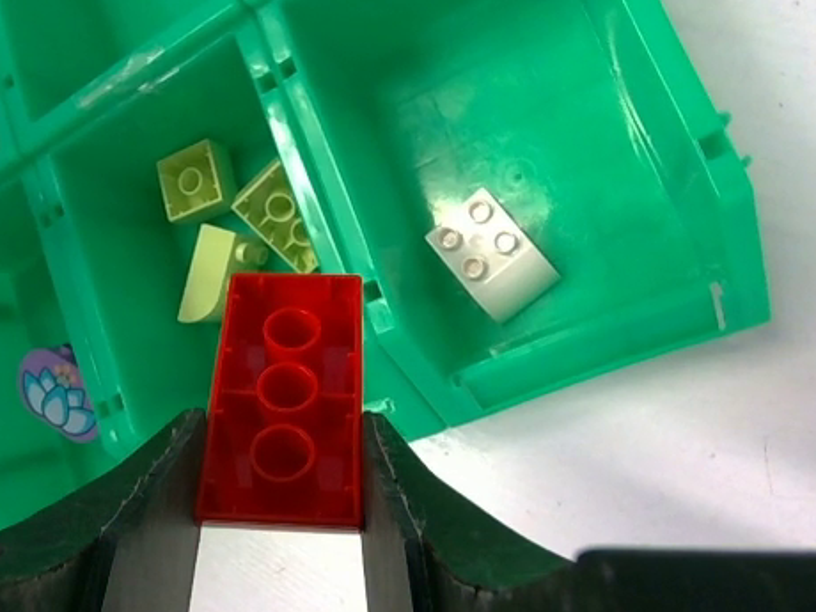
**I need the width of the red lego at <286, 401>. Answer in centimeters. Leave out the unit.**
3

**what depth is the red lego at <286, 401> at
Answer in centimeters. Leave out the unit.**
15

